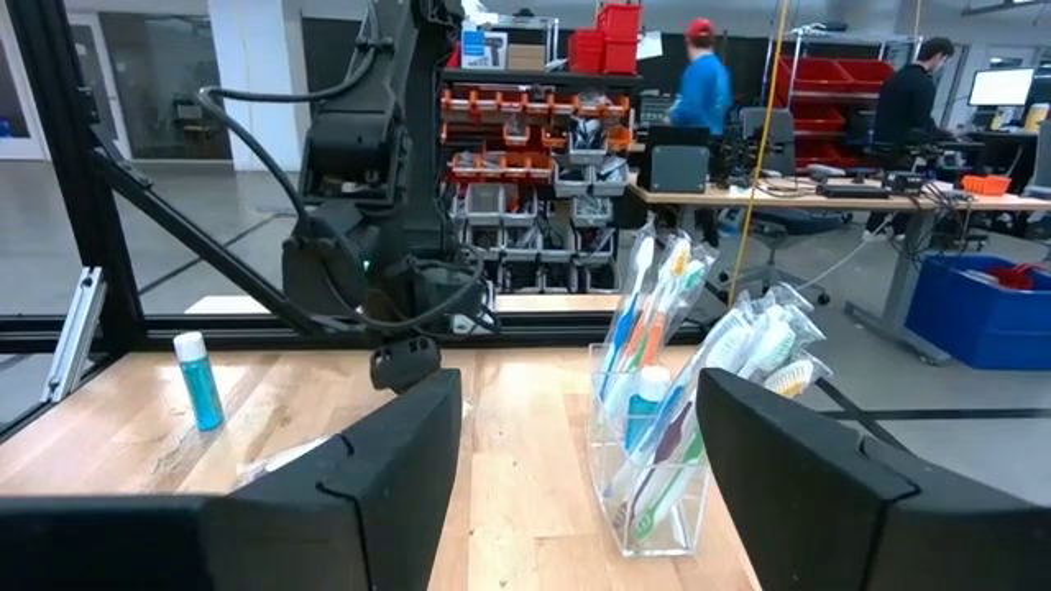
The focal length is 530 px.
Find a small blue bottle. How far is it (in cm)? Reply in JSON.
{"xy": [191, 352], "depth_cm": 47.0}
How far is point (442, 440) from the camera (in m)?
0.088
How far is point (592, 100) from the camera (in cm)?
210.7
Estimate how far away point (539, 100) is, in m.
2.128
